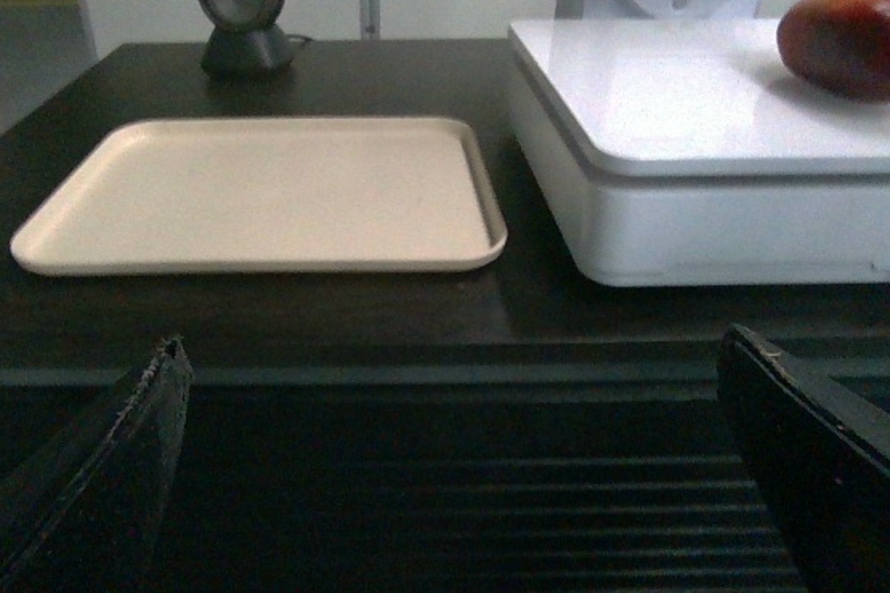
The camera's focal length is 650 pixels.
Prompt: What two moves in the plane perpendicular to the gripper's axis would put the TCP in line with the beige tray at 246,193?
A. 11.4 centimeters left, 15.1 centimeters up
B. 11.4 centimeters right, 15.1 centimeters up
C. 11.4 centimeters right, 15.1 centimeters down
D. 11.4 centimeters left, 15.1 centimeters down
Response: D. 11.4 centimeters left, 15.1 centimeters down

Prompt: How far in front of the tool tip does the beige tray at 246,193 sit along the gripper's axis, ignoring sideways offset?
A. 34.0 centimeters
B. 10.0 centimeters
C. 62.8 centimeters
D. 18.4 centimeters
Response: A. 34.0 centimeters

